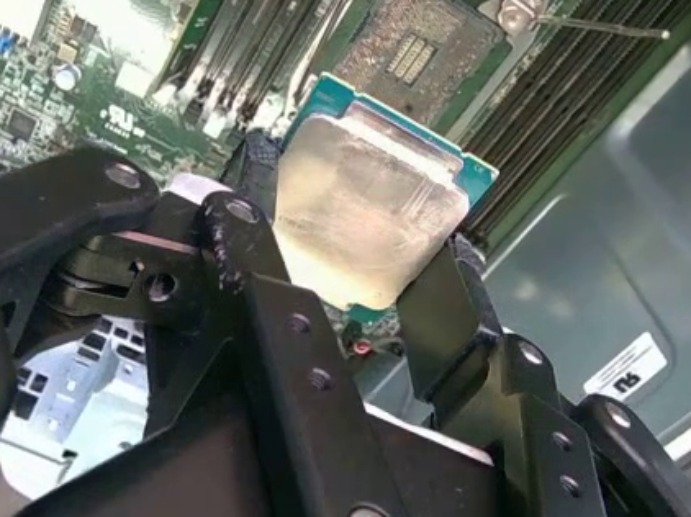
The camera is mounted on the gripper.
Estimate the true distance between the spot at (483, 167) and the spot at (665, 154). 14.8 cm.
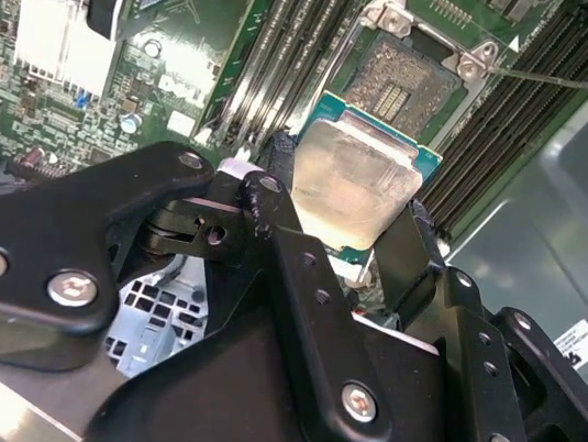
Estimate the true distance between the spot at (577, 301) and the spot at (121, 203). 19.0 cm.
